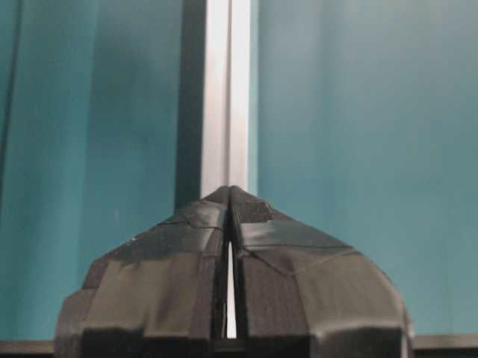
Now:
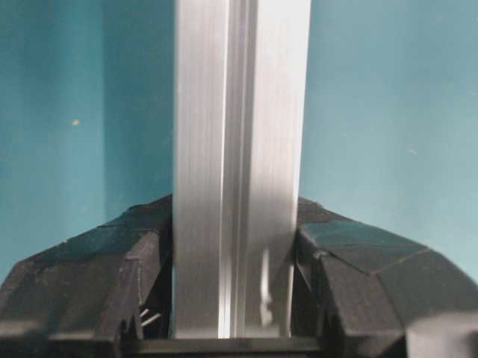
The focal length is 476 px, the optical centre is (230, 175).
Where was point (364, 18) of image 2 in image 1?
[294, 141]
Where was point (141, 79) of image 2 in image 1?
[159, 179]
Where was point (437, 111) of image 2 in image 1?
[347, 196]
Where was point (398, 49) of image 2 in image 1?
[317, 159]
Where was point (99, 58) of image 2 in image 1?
[133, 167]
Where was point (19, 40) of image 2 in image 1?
[84, 157]
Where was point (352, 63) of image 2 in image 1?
[290, 167]
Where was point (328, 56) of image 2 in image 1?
[275, 164]
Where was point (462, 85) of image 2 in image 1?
[360, 180]
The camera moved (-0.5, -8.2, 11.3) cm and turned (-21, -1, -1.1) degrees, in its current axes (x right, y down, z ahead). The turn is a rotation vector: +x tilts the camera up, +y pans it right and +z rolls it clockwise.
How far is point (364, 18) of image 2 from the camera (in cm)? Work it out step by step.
Same point in image 1: (294, 141)
Lens distortion: small
Without the rotation = (294, 141) rotated by (21, 1, 1.1) degrees = (312, -47)
Shift in y = -47 - 18 = -65 px
Pixels from centre = -47 - 175 = -222 px
Depth = (focal length * move down - pixels from centre * move ahead) / shift = (476 * (-8.2) - (-222) * 11.3) / (-65) = (-3903.2 - (-2508.6)) / (-65) = -1394.6 / (-65) = 21.5 cm
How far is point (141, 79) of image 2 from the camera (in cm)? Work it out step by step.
Same point in image 1: (159, 179)
Lens distortion: small
Without the rotation = (159, 179) rotated by (21, 1, 1.1) degrees = (165, -4)
Shift in y = -4 - 79 = -83 px
Pixels from centre = -4 - 175 = -179 px
Depth = (focal length * move down - pixels from centre * move ahead) / shift = (476 * (-8.2) - (-179) * 11.3) / (-83) = (-3903.2 - (-2022.7)) / (-83) = -1880.5 / (-83) = 22.7 cm
